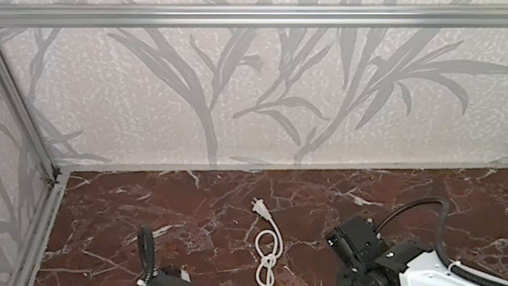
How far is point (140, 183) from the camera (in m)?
1.216
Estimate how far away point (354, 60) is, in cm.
107.2
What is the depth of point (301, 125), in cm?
119.4
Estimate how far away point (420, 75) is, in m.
1.092
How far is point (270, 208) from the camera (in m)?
1.154
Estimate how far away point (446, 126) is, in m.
1.214
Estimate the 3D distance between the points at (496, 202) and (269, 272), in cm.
54.4
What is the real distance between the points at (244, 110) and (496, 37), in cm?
53.6
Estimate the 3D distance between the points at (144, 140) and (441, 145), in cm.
70.0
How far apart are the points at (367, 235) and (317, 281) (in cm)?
30.8
